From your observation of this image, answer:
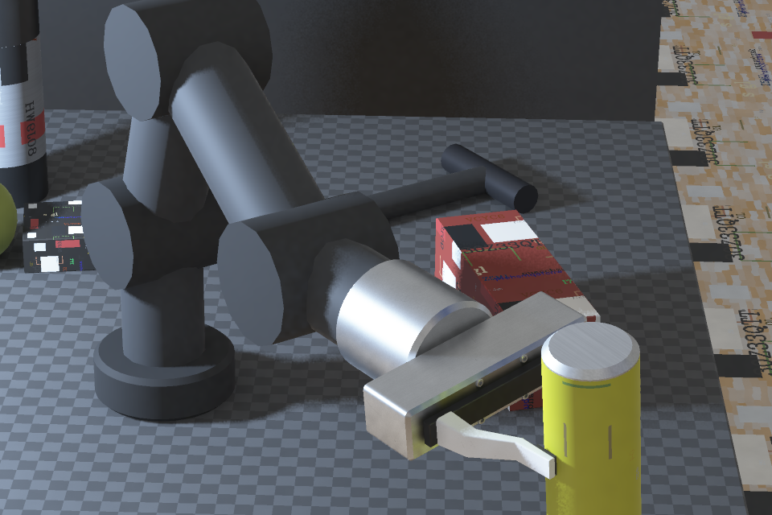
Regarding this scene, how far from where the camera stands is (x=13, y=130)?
78.39 inches

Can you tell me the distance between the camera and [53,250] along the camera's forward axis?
1901 millimetres

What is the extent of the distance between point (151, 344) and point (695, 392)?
1.338 ft

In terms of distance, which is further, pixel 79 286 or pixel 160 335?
pixel 79 286

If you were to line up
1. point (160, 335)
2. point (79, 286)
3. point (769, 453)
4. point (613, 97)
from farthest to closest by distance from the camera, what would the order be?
point (769, 453), point (613, 97), point (79, 286), point (160, 335)

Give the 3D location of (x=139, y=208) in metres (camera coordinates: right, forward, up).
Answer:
(-0.173, 1.624, 0.034)

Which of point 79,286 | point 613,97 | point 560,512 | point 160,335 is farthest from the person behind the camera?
point 613,97

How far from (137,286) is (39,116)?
39.2cm

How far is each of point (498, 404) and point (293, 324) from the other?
0.513 ft

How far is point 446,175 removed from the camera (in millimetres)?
2035

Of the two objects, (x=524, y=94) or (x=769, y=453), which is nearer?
(x=524, y=94)

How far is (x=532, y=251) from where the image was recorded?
178.9 centimetres

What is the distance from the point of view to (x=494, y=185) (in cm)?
203.4

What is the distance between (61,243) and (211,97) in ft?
1.415

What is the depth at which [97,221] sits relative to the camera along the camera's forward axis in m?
1.657

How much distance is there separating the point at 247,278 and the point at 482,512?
26.6 cm

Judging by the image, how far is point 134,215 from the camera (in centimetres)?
162.1

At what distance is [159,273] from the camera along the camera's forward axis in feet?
5.414

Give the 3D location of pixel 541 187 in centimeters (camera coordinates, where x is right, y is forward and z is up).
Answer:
(14.0, 207.7, 6.2)

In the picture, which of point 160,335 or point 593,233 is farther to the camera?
point 593,233

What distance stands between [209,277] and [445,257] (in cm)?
20.6

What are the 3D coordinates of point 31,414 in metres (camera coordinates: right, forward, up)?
(-0.259, 1.695, -0.115)

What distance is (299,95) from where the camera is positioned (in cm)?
241.1
